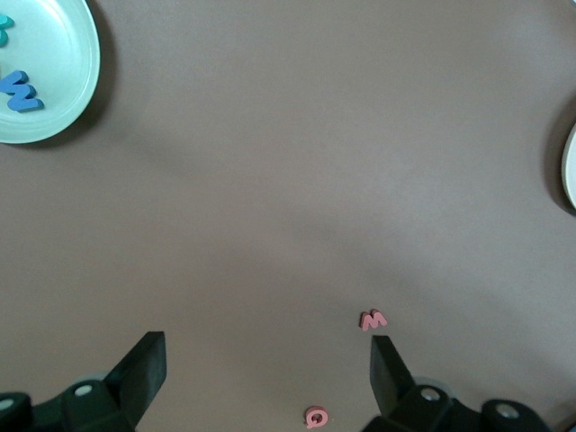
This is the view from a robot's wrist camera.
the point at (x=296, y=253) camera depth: 45.6 cm
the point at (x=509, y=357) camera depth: 53.2 cm
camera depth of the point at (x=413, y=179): 44.4 cm
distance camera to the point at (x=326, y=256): 46.1 cm
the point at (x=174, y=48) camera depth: 38.1 cm
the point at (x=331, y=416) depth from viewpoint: 53.2 cm
